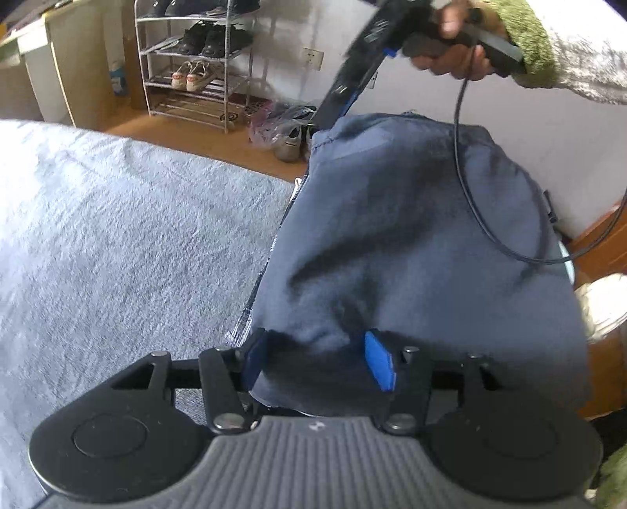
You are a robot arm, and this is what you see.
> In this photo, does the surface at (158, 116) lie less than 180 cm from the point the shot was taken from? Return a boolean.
true
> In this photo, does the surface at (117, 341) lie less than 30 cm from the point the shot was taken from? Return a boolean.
true
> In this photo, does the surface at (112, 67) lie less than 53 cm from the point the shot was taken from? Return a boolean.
false
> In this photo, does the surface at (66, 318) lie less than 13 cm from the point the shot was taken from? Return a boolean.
false
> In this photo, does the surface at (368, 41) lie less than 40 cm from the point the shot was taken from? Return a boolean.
true
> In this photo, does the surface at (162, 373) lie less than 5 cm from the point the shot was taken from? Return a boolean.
false
